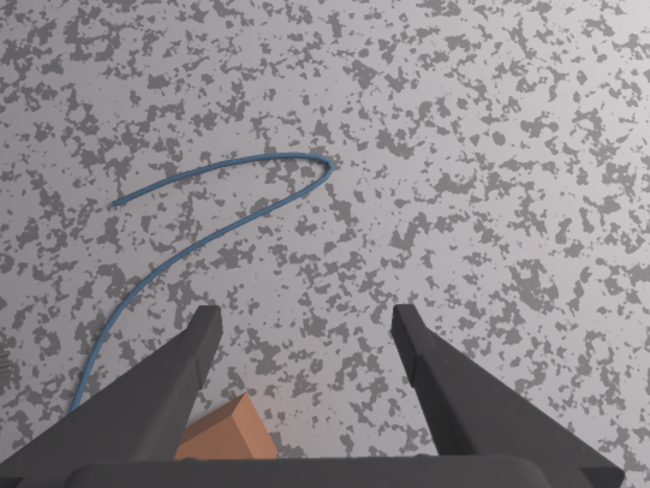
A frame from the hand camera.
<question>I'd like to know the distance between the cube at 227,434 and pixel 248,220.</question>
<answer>14.3cm</answer>
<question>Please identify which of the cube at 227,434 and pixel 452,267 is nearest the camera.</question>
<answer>the cube at 227,434</answer>
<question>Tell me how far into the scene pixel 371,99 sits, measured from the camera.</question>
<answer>28.5cm</answer>
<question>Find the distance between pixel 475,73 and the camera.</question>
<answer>29.1cm</answer>
